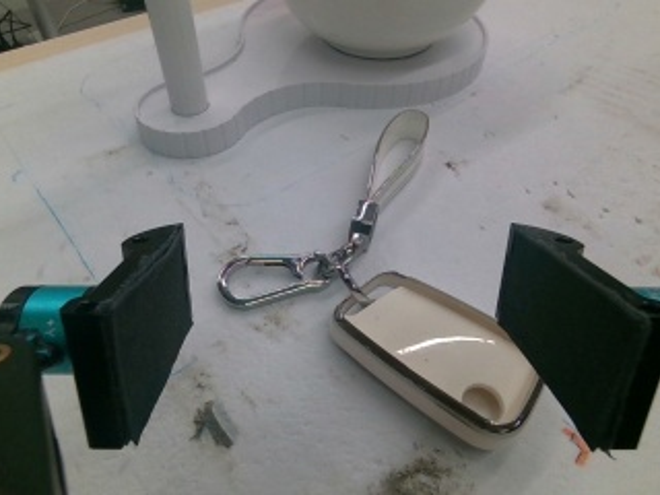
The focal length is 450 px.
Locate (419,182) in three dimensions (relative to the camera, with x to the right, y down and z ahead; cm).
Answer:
(4.4, -3.2, 22.4)

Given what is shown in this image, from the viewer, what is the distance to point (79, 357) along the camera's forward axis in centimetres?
6.8

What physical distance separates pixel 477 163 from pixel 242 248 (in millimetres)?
130

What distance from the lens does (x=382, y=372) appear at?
14.7 cm

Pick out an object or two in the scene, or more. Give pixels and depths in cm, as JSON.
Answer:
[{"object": "carabiner clip", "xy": [267, 281], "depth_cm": 18.0}, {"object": "white stand", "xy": [281, 87], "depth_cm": 25.3}, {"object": "bowl", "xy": [384, 21], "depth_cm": 24.3}]

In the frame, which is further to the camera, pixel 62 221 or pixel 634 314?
pixel 62 221

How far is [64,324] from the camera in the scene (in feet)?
0.222

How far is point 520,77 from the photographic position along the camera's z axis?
0.299 meters

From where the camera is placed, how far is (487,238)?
0.202m

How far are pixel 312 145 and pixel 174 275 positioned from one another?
0.530 feet

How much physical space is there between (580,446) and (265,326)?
111mm

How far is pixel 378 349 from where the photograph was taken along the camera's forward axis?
147 millimetres

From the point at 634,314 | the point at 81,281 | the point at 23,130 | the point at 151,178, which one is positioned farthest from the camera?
the point at 23,130

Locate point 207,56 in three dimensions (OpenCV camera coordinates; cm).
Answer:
(-7.9, -12.3, 28.3)

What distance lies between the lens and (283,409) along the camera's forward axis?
14.7 centimetres

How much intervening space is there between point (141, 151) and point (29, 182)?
0.181 feet

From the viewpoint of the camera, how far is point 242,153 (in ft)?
0.764

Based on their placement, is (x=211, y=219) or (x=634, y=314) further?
(x=211, y=219)
